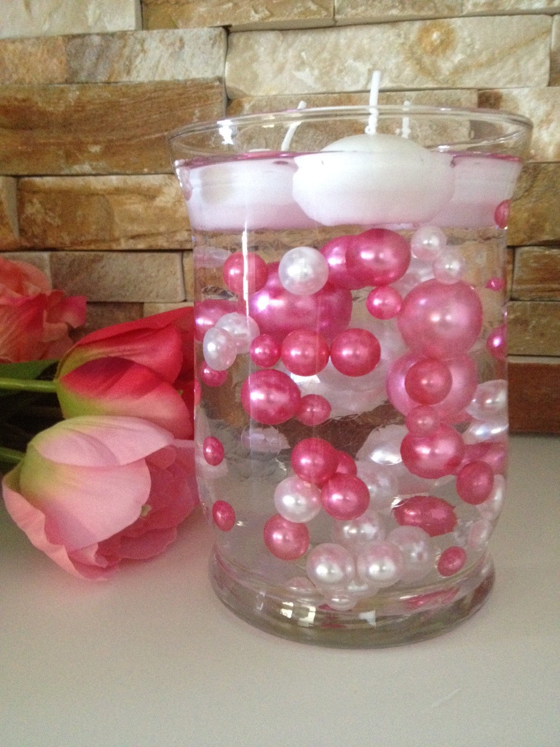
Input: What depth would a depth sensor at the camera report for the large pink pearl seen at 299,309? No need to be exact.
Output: The depth is 33 centimetres.
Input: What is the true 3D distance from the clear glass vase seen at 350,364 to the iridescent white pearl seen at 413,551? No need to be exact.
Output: About 7 centimetres, straight-line.
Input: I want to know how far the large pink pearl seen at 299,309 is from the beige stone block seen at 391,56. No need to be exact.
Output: Around 25 centimetres, point to point.
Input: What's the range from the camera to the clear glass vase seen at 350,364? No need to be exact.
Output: Its depth is about 33 centimetres.
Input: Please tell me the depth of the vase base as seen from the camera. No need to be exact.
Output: 34 centimetres or so.
